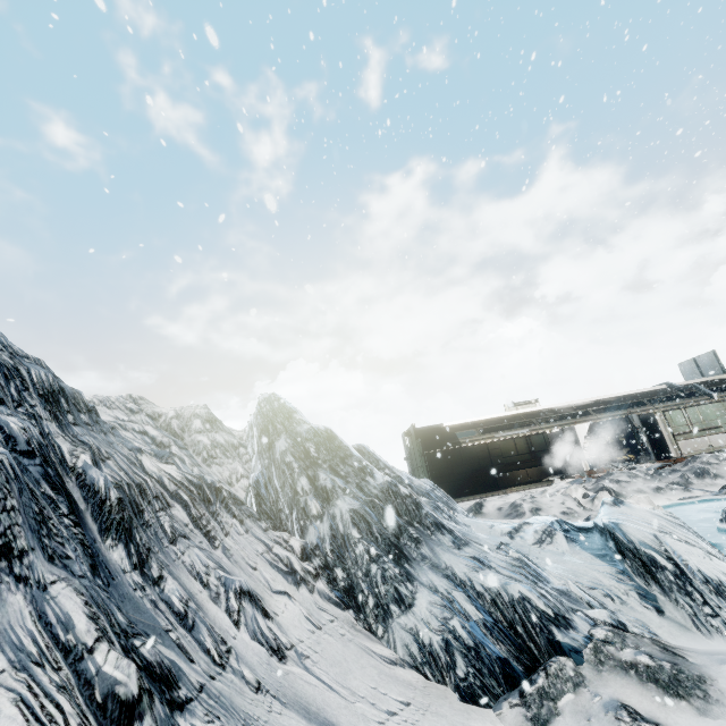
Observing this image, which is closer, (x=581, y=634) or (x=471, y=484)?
(x=581, y=634)

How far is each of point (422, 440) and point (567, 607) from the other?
16575 mm

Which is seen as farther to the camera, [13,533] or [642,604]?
[642,604]

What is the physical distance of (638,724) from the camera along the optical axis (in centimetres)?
334

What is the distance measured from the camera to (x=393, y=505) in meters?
6.75

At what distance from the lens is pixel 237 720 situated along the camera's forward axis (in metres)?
2.64

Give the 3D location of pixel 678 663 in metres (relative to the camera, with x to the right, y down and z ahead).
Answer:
(3.56, 3.38, 4.09)

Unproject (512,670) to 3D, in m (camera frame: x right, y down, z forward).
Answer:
(1.73, 3.57, 4.21)

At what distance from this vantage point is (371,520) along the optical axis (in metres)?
6.32

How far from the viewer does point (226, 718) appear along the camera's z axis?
8.40 feet

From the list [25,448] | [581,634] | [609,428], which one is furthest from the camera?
[609,428]

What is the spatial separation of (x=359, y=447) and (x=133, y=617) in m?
8.55

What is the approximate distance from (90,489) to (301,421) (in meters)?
5.32

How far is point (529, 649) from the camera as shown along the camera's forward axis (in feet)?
14.8

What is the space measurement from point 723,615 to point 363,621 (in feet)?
15.7

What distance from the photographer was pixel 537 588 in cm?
494

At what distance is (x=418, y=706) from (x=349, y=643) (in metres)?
1.01

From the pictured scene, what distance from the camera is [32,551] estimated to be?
7.56 feet

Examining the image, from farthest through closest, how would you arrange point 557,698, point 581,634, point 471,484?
point 471,484
point 581,634
point 557,698

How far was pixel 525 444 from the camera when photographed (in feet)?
68.6

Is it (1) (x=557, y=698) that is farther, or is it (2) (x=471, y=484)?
(2) (x=471, y=484)

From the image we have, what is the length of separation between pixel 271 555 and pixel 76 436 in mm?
3105

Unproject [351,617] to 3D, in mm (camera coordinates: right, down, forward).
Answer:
(-168, 3598, 5129)
